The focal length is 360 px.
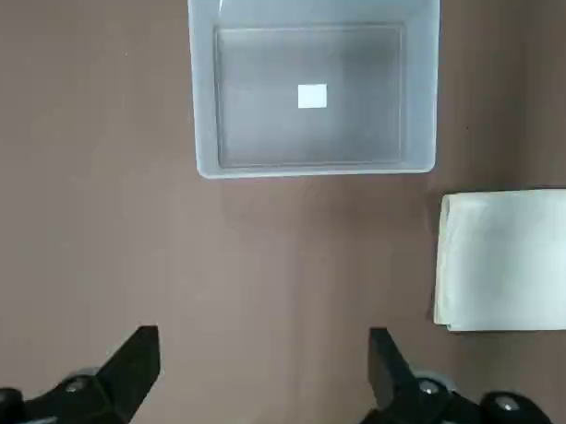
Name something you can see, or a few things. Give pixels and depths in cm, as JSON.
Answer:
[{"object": "box", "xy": [314, 83], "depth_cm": 57.2}]

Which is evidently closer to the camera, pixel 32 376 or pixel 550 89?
pixel 550 89

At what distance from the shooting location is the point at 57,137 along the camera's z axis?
0.582 m

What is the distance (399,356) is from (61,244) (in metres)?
0.643

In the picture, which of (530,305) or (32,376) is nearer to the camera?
(530,305)

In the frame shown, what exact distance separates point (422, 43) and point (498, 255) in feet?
1.182

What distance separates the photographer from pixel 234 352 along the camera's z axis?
62.9cm

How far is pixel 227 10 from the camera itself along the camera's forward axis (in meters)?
0.516

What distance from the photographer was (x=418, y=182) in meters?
0.590

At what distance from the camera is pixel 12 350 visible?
63.1 centimetres

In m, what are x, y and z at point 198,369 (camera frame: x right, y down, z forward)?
(-0.150, 0.281, 0.634)

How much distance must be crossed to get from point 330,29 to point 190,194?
1.128ft

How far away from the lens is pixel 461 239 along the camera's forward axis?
590 millimetres

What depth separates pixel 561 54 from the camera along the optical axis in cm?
56.1

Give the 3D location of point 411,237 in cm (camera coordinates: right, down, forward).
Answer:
(21.7, 4.3, 60.1)

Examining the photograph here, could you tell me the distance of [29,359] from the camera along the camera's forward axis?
0.633 meters

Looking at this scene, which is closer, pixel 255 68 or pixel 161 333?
pixel 255 68

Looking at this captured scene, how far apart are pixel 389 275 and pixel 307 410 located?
0.291m
